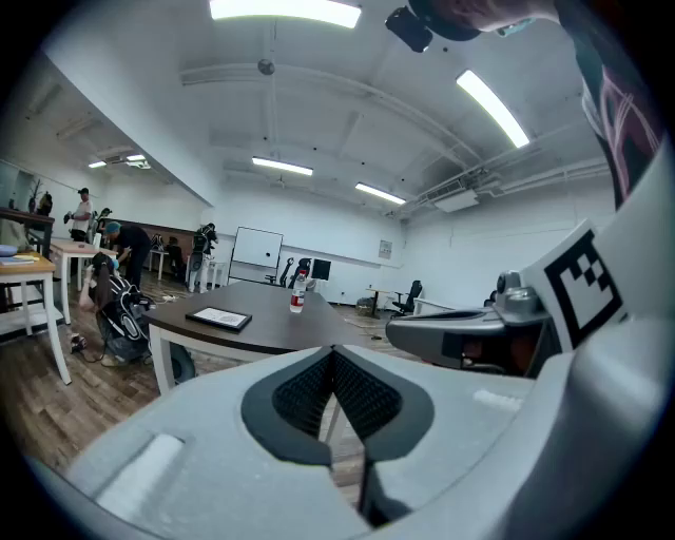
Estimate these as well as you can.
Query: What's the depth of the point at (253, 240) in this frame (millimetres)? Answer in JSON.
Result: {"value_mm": 3905}
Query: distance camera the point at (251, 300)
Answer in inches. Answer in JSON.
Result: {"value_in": 34.7}
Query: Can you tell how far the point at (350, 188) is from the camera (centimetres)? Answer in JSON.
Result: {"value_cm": 423.3}
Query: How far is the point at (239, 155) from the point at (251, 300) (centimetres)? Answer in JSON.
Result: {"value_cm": 406.8}
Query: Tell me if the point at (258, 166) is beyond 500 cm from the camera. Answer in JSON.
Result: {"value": false}
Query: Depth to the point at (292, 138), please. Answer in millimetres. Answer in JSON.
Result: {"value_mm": 2677}
